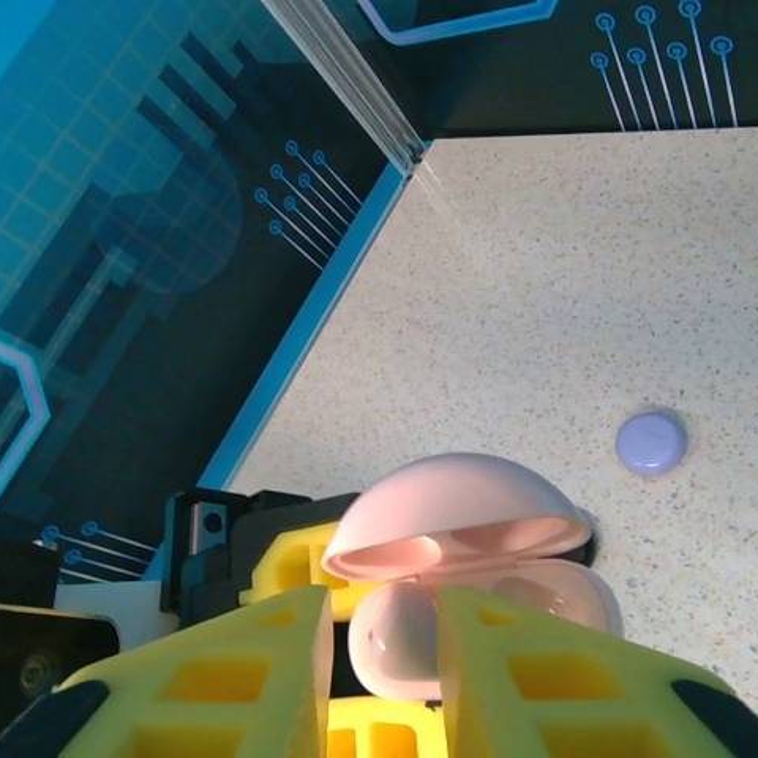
- The small round lavender case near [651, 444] is on the left or the right of the end effector?
- Right.
- How far does the TCP still need to travel forward to reach the level of the small round lavender case?
- 32.7 centimetres.
